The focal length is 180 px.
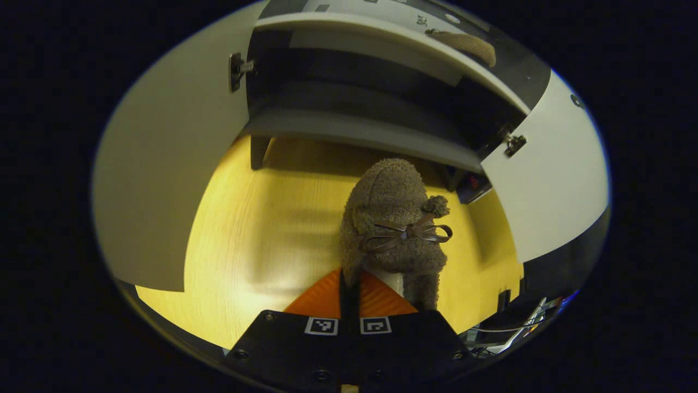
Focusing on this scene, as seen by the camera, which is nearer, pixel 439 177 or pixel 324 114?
pixel 324 114

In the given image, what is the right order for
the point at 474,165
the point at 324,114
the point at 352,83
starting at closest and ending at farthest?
the point at 324,114, the point at 474,165, the point at 352,83

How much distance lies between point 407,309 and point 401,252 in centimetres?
4.7

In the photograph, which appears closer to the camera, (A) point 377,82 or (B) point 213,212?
(B) point 213,212

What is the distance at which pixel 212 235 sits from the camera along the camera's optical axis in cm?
23.8

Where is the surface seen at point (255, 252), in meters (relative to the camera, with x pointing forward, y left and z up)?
(0.250, 0.156, -0.102)

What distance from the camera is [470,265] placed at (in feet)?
1.141

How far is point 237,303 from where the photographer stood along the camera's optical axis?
195 millimetres

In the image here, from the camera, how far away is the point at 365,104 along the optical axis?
30.3 centimetres

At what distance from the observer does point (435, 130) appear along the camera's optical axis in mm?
324

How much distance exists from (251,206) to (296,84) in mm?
308

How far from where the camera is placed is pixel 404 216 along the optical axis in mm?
132

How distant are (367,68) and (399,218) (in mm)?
429

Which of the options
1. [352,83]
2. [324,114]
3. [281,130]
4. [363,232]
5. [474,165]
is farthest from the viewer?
[352,83]

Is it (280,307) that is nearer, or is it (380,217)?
(380,217)

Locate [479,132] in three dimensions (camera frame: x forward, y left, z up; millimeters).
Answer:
(319, -328, 188)

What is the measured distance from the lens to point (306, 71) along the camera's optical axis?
0.314 meters

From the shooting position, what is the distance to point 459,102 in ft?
1.137

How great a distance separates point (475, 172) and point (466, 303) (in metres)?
0.371

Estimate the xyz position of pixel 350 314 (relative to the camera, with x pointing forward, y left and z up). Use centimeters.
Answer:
(7.5, -0.1, -7.1)

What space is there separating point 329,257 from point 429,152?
0.872ft

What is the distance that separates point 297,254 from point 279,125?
0.757 ft

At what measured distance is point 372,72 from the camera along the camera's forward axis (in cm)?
32.9
